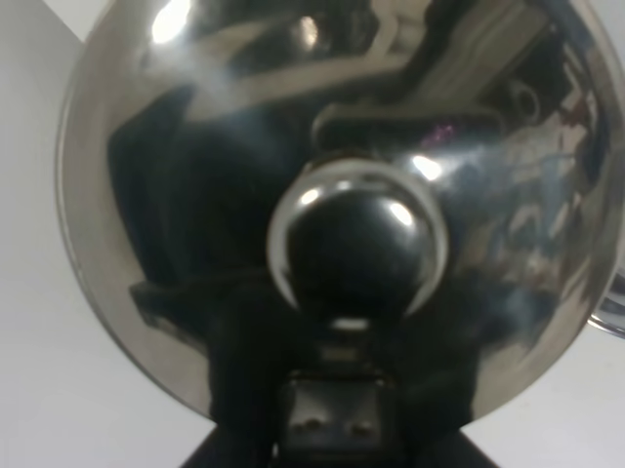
Q1. In this picture, how far from the camera is pixel (x=5, y=266)?
A) 37.9cm
B) 71.5cm
A1. A)

Q2. In this picture, how far from the camera is pixel (x=45, y=288)?
A) 38.1cm
B) 17.3cm
A2. A)

Q3. In this picture, how far from the camera is pixel (x=84, y=438)?
A) 64.0cm
B) 15.6cm
C) 40.0cm
D) 25.0cm
A3. C)

Q4. In this picture, how far from the camera is pixel (x=15, y=133)?
A) 9.6cm
B) 36.8cm
C) 18.8cm
D) 72.1cm
A4. B)

Q5. In this picture, how far from the camera is pixel (x=6, y=319)?
A) 233.2cm
B) 38.1cm
C) 69.6cm
D) 127.4cm
A5. B)

